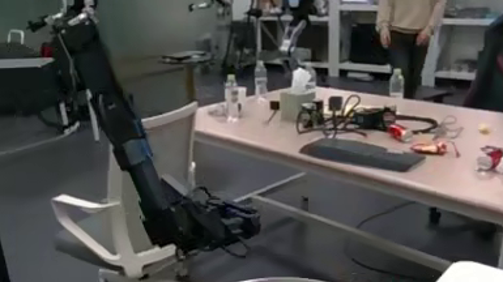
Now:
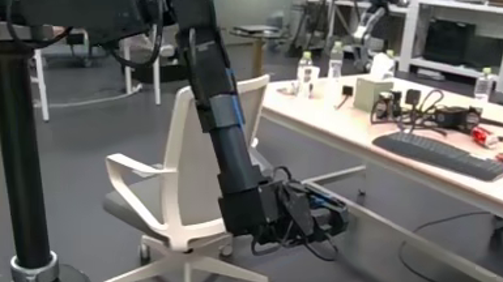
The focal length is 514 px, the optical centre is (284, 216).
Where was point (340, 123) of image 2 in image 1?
[270, 137]
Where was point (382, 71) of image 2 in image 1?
[302, 83]
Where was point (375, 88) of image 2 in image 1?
[298, 100]
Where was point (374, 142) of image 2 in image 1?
[301, 151]
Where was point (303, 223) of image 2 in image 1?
[215, 230]
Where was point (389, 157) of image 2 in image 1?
[316, 162]
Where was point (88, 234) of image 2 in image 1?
[44, 276]
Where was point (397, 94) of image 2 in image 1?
[319, 103]
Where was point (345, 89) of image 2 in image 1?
[272, 104]
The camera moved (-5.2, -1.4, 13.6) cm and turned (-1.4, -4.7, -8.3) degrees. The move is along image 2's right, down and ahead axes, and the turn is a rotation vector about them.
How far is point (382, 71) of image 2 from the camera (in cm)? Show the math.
Match in image 1: (302, 83)
Lens distortion: small
With the camera's turn undone = (302, 83) rotated by (1.4, 4.7, 8.3) degrees = (365, 76)
Disparity in x = 365 - 382 = -17 px
Pixels from centre = 365 - 284 = 81 px
Depth = (focal length * move right - pixels from centre * move ahead) / disparity = (514 * (-5.2) - 81 * 13.6) / (-17) = (-2672.8 - 1101.6) / (-17) = -3774.4 / (-17) = 222.0 cm
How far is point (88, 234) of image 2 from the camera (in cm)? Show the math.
Match in image 1: (44, 276)
Lens distortion: small
With the camera's turn undone = (44, 276) rotated by (1.4, 4.7, 8.3) degrees = (89, 231)
Disparity in y = 231 - 234 = -3 px, too small to triangulate
Estimated depth: about 257.8 cm
